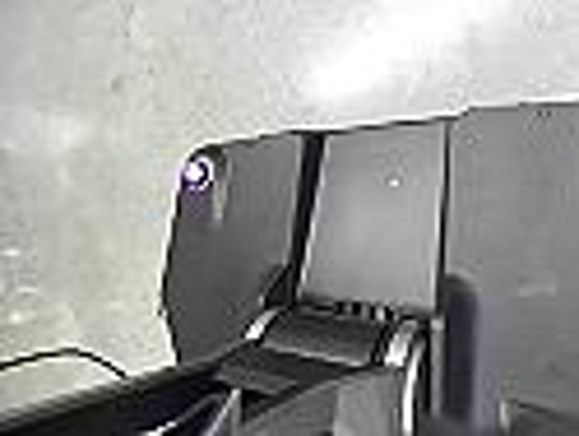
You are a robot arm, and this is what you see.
Query: From the camera, how far is pixel 196,271? Round it.
Result: 62 cm
Query: Quick check: how far is pixel 206,280 from pixel 386,299? Round it.
Result: 26 cm
Query: Tell me if pixel 437,211 is farther away than pixel 317,396. (yes/no)
Result: yes
Query: distance from camera to pixel 521,345? Round it.
Result: 38 cm
Query: i need the depth for pixel 437,109
Round it.
Result: 74 cm
Query: Pixel 386,299: more than 100 cm from the lens or not? (yes/no)
Result: no
